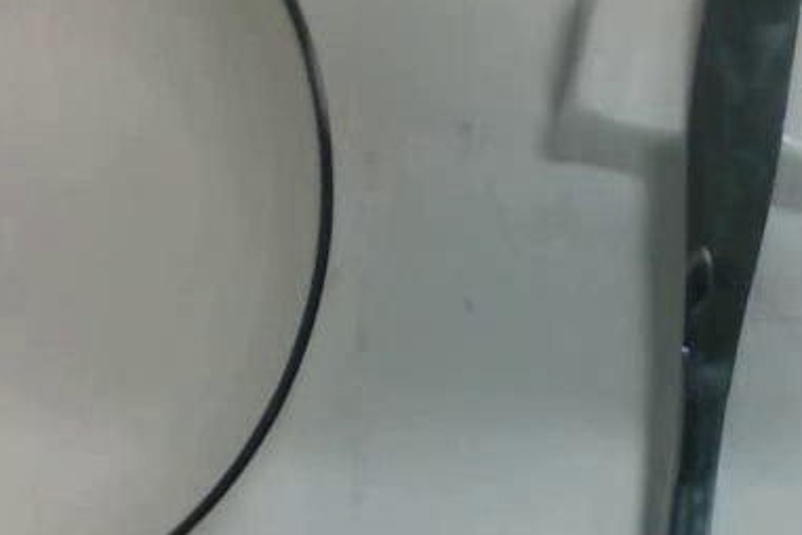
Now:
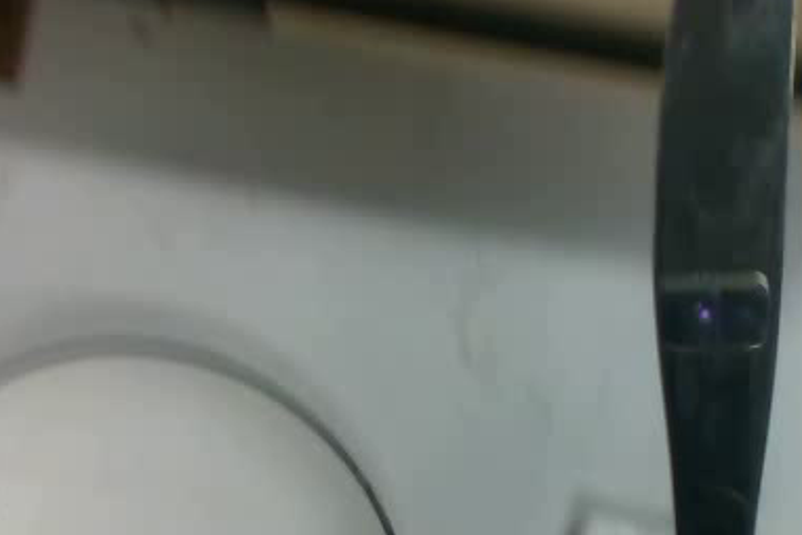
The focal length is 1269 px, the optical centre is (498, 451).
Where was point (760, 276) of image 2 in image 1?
moved
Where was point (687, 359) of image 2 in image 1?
moved
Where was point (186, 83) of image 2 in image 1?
out of view
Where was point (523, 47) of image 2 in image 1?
out of view
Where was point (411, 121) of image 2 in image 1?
out of view
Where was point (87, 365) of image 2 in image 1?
out of view
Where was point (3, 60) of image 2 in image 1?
out of view
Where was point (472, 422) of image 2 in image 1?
out of view
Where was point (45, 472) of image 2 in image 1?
out of view
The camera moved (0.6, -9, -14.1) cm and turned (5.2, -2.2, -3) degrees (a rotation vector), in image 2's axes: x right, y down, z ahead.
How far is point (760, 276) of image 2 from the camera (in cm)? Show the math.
In image 1: it moved, so can't triangulate
Depth ≈ 16.3 cm
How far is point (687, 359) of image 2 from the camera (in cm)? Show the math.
In image 1: it moved, so can't triangulate
Depth ≈ 16.8 cm
